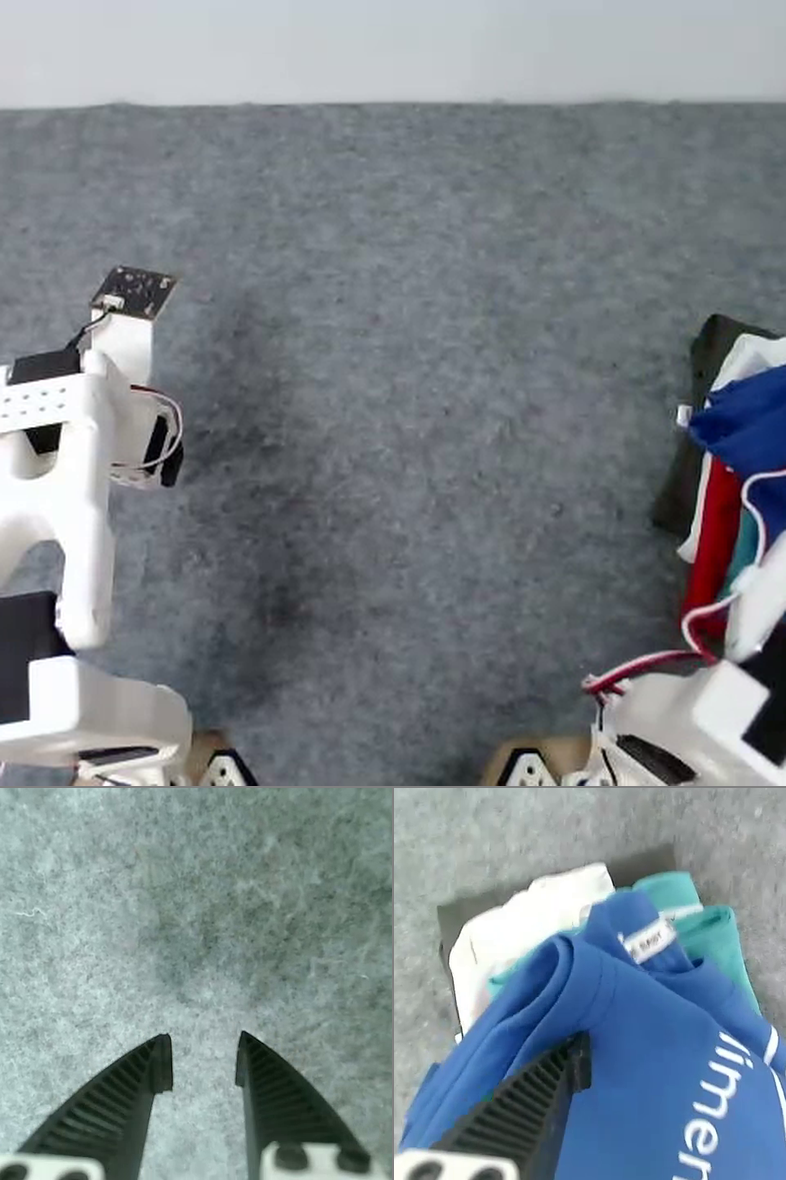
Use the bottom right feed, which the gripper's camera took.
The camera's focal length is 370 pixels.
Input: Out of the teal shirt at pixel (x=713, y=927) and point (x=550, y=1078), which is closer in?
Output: point (x=550, y=1078)
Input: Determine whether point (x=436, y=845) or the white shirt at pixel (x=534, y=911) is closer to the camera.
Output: the white shirt at pixel (x=534, y=911)
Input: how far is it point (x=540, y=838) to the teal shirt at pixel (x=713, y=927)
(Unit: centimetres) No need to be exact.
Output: approximately 14 cm
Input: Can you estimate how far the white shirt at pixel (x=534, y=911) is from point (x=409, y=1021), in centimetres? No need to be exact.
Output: approximately 11 cm
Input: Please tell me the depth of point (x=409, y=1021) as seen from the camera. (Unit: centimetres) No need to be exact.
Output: approximately 25 cm
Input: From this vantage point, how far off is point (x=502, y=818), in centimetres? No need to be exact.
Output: approximately 26 cm
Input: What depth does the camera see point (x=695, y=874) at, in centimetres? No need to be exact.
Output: approximately 25 cm
